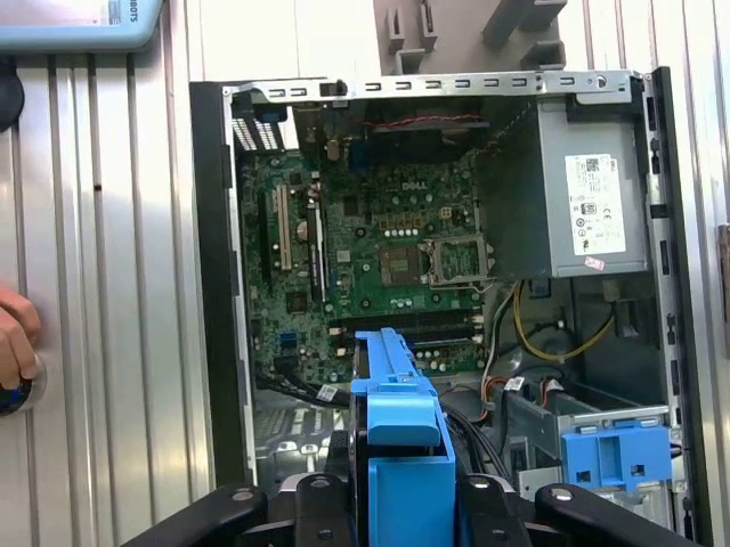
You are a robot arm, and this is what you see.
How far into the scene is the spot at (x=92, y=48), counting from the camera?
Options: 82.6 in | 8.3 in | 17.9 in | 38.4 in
17.9 in
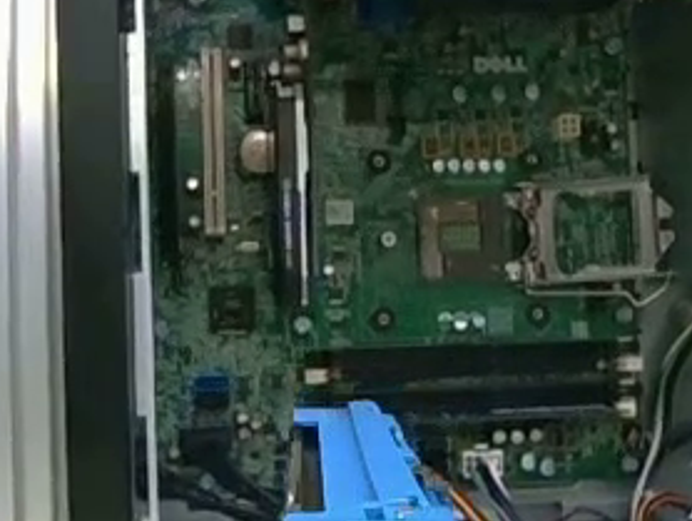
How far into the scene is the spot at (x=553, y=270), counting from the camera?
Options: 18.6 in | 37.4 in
18.6 in
